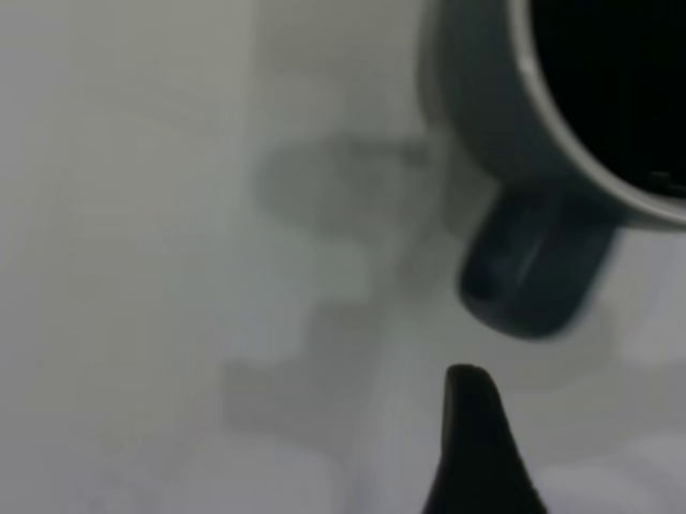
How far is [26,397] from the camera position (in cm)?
23.8

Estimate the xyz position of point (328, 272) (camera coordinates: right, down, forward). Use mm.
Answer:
(-7, 3, 222)

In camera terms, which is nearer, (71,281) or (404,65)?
(404,65)

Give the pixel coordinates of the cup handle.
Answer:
[532, 267]

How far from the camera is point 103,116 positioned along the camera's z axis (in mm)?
219

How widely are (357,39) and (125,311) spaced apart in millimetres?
121

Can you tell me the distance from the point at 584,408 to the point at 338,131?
0.12 metres

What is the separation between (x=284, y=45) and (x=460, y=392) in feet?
0.46

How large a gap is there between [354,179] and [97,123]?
87 mm

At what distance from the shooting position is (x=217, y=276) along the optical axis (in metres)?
0.23

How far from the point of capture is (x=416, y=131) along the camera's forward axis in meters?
0.21

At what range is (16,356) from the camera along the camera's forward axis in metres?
0.24

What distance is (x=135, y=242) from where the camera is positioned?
22.6cm

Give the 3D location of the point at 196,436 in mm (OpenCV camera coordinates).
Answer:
(-55, 61, 236)

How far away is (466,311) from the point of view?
0.22m

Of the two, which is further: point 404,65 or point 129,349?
point 129,349

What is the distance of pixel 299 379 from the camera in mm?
229

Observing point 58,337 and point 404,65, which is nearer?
point 404,65
